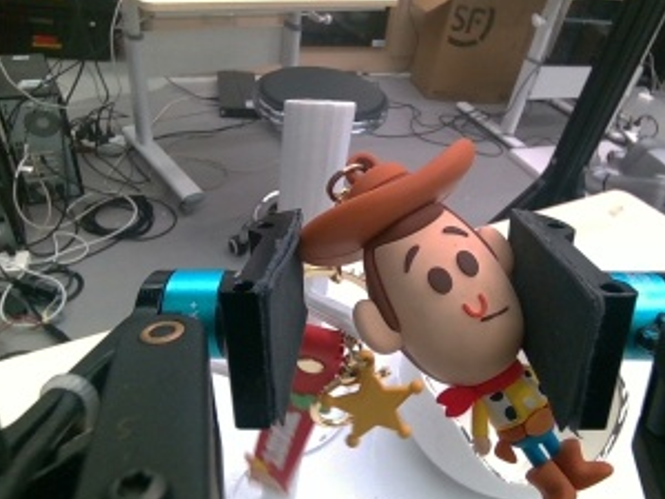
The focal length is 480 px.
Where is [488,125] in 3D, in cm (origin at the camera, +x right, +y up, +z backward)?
(81.7, 64.8, -244.7)

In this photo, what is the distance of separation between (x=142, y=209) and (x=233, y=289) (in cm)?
152.9

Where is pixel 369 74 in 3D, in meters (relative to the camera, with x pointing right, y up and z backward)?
(0.221, 1.037, -2.819)

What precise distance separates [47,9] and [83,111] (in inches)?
27.93

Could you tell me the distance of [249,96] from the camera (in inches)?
87.91

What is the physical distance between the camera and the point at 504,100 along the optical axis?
2715 millimetres

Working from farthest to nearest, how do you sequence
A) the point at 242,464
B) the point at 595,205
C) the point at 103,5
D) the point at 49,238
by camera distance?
the point at 103,5 > the point at 49,238 > the point at 595,205 > the point at 242,464

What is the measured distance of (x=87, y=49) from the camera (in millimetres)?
2322

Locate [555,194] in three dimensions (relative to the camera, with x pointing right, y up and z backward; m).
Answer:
(0.709, 0.176, -1.479)

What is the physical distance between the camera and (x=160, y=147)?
5.563 feet

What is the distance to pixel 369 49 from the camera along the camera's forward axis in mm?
2742

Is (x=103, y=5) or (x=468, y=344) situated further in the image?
(x=103, y=5)

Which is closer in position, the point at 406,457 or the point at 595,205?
the point at 406,457

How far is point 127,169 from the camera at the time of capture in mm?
1682

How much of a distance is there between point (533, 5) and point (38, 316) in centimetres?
252.8

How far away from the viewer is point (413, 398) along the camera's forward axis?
0.278m

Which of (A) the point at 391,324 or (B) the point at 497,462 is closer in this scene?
(A) the point at 391,324

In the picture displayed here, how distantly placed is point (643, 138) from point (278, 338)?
3.227 m

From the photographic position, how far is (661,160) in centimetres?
175.9

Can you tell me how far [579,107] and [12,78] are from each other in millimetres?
1580

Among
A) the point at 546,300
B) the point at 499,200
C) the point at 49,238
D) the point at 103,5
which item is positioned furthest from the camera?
the point at 103,5

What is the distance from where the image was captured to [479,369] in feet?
0.300

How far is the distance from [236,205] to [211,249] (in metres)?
0.247
